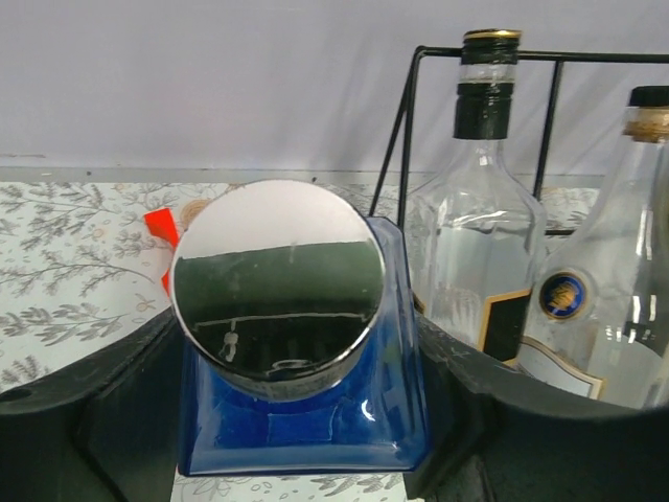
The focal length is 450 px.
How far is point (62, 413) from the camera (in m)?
0.059
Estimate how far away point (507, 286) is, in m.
0.251
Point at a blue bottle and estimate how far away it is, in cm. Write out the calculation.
Position in the image: (329, 417)
Edge pixels: (294, 182), (304, 472)
Apparent size = sqrt((304 - 294)^2 + (472 - 182)^2) = 290 px
Actual size ≈ 6.5 cm
Depth = focal length * actual size / apparent size = 450 * 6.5 / 290 = 10.1 cm
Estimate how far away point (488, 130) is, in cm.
23.8
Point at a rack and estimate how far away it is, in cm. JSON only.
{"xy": [560, 58], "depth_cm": 25.5}
